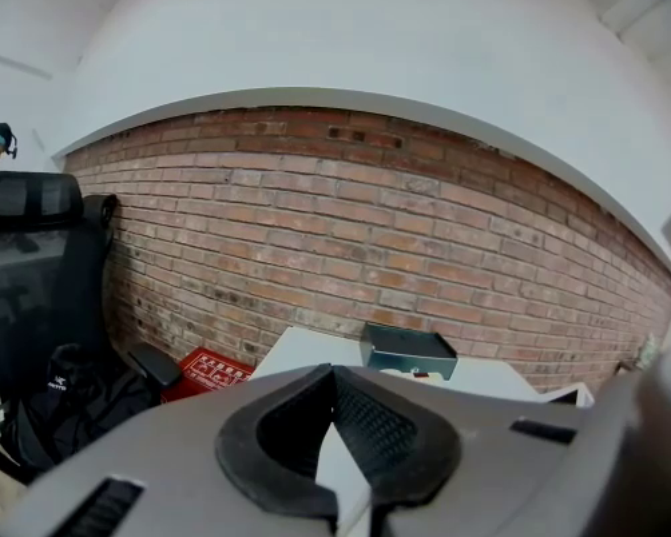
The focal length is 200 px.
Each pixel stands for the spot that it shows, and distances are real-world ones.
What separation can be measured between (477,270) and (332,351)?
0.512 metres

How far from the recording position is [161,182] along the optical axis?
0.640m

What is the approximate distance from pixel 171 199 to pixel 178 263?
10.25 inches

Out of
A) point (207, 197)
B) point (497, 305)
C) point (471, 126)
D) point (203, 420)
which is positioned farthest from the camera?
point (207, 197)

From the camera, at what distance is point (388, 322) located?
61.6cm

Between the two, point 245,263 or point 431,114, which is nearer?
point 431,114

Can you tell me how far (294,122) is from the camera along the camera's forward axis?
1.819ft

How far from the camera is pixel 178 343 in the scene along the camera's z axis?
2.443 ft

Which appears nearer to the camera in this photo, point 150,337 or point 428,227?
point 428,227

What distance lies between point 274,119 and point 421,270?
67.9 cm

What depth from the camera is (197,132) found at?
1.944 feet

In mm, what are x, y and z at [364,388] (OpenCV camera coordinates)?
(13, 55, 85)

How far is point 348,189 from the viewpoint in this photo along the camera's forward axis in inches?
22.48

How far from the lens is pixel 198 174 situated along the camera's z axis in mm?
616

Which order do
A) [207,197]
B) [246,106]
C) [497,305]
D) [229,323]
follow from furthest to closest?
[229,323] → [207,197] → [497,305] → [246,106]

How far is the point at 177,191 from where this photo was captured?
2.089ft

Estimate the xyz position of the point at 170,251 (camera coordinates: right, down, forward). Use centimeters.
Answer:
(-66.7, -6.6, 67.8)

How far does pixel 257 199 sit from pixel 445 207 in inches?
23.05

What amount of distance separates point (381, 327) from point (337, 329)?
0.465 feet

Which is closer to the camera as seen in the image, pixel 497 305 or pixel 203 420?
pixel 203 420

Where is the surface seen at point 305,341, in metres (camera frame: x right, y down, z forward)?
(-0.090, 0.220, 0.583)

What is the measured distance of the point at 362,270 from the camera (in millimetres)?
602

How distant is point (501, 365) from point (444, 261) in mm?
457
